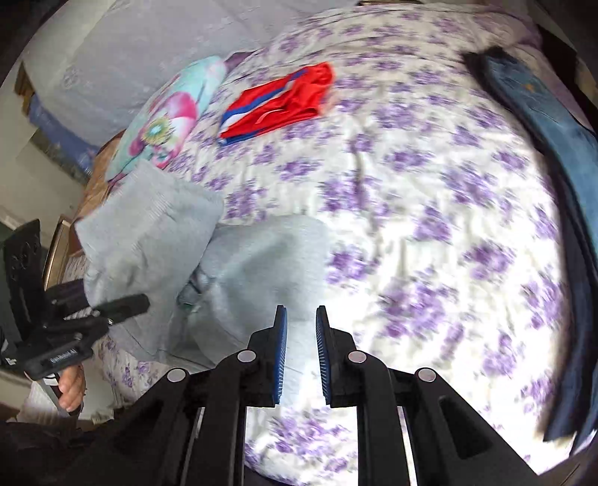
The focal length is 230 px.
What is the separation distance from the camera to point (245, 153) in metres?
0.380

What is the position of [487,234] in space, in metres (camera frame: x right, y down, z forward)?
(0.198, -0.021, 0.184)

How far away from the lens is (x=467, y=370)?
5.89 inches

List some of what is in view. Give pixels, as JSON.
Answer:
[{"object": "pants", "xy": [261, 261]}]

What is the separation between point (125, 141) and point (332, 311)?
81.5 cm

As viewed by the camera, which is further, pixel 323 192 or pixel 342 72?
pixel 342 72

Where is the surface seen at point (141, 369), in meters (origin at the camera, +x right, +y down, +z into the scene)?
(-0.275, 0.198, 0.290)

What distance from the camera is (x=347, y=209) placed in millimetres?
262

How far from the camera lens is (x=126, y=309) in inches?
5.41

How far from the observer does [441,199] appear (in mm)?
220

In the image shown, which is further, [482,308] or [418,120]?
[418,120]

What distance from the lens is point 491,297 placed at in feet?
0.535

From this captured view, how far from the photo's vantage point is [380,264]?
0.226 meters

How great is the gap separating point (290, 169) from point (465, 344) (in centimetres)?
30.7

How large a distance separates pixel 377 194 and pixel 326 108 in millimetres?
206

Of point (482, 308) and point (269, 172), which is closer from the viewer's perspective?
point (482, 308)

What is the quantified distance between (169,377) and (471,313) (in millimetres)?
233

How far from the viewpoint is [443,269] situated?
196 millimetres
